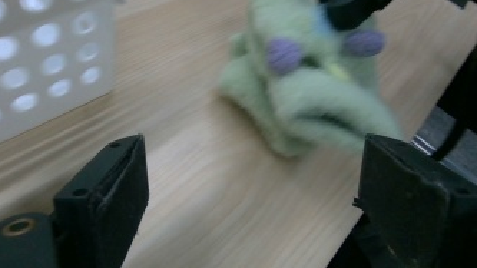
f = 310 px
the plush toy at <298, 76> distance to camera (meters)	0.13
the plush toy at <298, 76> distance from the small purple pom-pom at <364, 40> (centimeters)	3
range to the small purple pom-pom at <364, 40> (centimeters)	14
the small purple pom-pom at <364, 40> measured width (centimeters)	1
